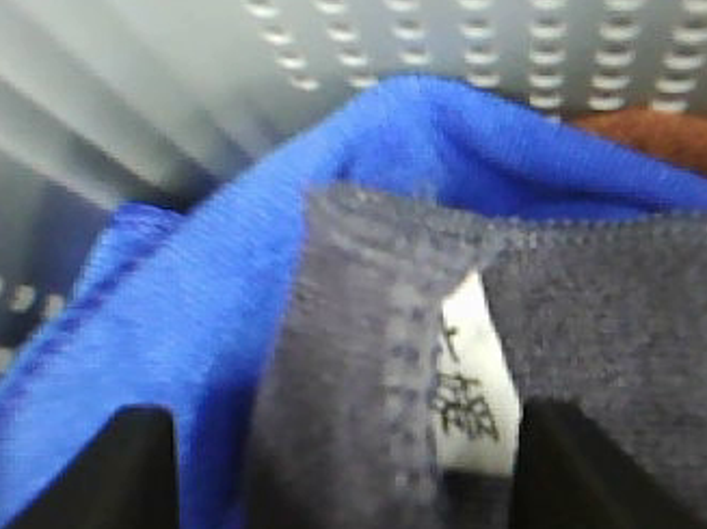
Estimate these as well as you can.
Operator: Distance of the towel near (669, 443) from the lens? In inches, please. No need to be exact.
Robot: Approximately 6 inches.
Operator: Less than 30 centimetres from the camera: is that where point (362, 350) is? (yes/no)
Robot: Yes.
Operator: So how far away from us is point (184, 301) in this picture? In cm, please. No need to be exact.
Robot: Approximately 16 centimetres.
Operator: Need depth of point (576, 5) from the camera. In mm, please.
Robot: Approximately 145 millimetres.
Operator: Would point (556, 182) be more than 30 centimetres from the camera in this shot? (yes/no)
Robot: No.
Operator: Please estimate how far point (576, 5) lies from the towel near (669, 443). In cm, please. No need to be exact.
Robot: Approximately 6 centimetres.
